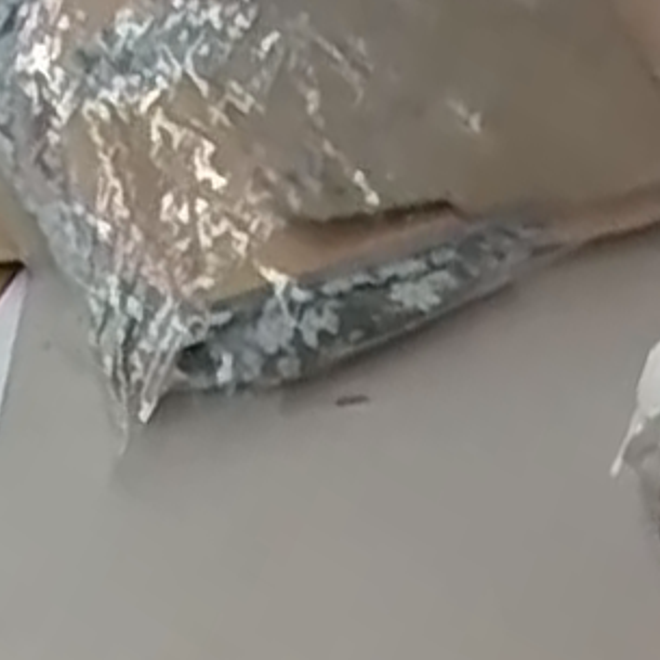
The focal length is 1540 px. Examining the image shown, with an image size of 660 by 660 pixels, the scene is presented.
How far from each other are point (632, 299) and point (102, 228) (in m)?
0.150

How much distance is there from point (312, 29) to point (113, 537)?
0.167 meters

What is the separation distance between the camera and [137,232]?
424 millimetres

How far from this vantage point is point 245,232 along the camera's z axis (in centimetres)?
41.9

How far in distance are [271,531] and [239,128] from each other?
0.406 ft

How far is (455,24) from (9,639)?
8.71 inches

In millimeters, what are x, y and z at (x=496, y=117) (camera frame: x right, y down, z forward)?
(47, -60, 438)

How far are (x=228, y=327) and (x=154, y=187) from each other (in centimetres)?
5.3

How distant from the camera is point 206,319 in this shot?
0.406 metres

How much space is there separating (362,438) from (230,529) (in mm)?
43

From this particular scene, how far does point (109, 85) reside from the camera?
461 millimetres

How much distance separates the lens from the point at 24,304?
446mm

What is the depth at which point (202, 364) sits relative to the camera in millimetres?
406

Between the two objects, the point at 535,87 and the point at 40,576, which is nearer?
the point at 40,576

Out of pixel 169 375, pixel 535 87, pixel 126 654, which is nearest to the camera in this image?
pixel 126 654

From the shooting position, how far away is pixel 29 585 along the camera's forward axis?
0.372 meters

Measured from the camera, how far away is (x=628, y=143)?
0.441 meters

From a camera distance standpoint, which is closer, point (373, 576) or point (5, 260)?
point (373, 576)

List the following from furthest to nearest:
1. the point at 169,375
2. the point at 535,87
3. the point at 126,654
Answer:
the point at 535,87
the point at 169,375
the point at 126,654

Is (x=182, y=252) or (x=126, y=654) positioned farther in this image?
(x=182, y=252)

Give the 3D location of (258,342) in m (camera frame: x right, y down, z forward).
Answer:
(-0.019, 0.004, 0.404)

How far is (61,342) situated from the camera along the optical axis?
434 mm

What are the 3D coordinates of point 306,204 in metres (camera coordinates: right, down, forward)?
(-0.006, -0.034, 0.424)
